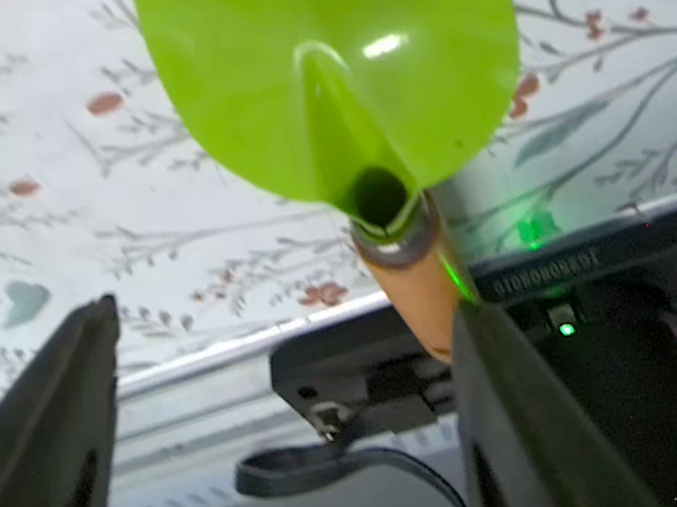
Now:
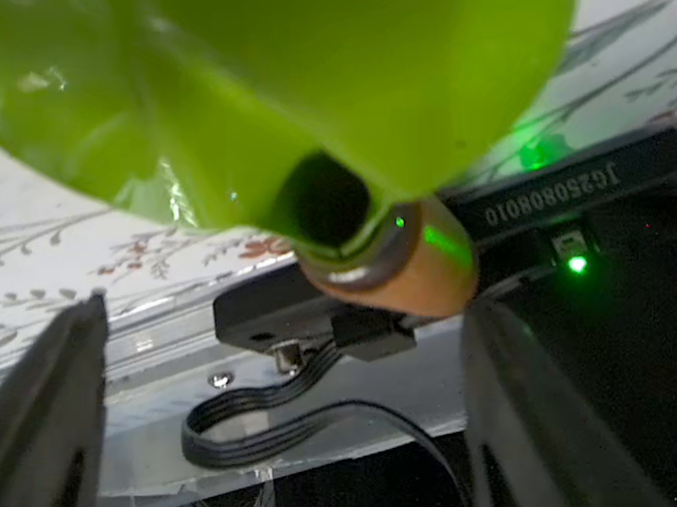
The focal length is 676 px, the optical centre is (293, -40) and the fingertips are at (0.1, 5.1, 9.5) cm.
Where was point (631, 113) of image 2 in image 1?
[602, 200]
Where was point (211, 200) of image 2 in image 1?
[311, 172]
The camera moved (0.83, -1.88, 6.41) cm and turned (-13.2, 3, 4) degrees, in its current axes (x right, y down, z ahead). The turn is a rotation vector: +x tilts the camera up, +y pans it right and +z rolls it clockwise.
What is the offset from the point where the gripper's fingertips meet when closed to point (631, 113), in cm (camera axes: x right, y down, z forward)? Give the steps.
Match in image 1: (602, 200)
Lens distortion: small, but non-square pixels can throw off triangulation
Depth ≈ 14.9 cm
Right of the camera ≈ 7.5 cm
Down from the camera ≈ 3.2 cm
Offset = (right, down, depth) - fingertips = (7.5, 3.2, 14.9) - (0.1, 5.1, 9.5) = (7.4, -1.9, 5.4) cm
Between the fingers? no
